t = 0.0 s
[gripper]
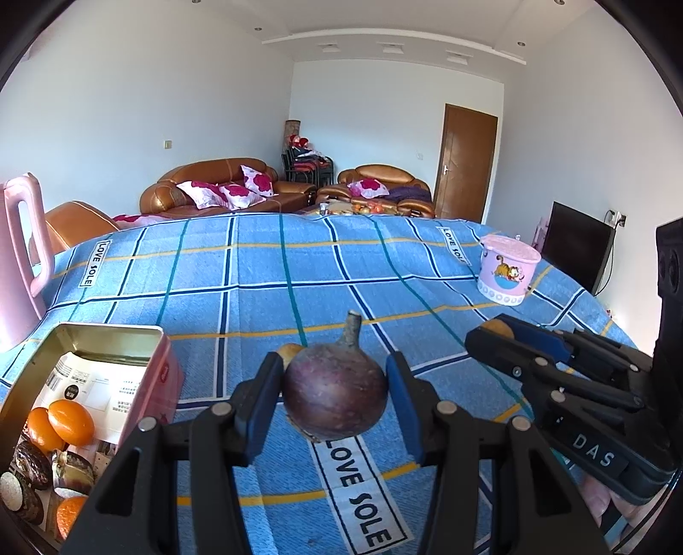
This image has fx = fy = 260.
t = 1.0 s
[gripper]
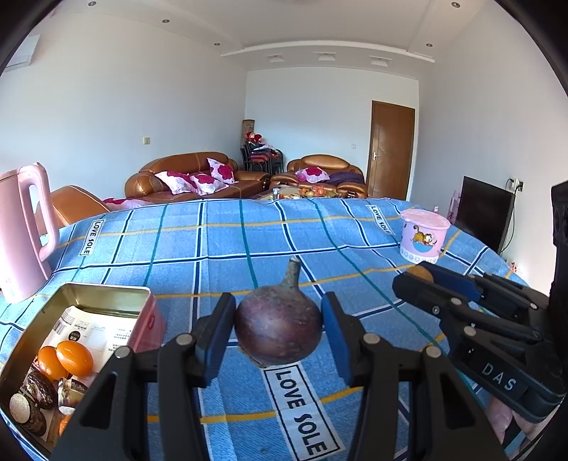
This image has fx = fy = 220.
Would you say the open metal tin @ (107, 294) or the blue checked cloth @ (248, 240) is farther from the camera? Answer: The blue checked cloth
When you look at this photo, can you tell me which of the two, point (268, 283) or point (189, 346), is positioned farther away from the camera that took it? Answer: Point (268, 283)
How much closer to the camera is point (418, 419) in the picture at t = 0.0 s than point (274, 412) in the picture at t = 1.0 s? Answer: 5.4 cm
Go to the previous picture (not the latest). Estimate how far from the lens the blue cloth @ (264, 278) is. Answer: 31.3 cm
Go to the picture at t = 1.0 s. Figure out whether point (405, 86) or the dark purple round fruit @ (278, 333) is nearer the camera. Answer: The dark purple round fruit @ (278, 333)
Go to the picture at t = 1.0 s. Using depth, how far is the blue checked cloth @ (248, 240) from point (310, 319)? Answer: 26.9 cm
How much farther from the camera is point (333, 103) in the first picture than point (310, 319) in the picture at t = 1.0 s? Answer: 335.4 cm
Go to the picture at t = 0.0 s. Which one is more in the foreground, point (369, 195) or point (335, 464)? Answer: Point (335, 464)
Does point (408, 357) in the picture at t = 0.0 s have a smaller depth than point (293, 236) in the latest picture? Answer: Yes
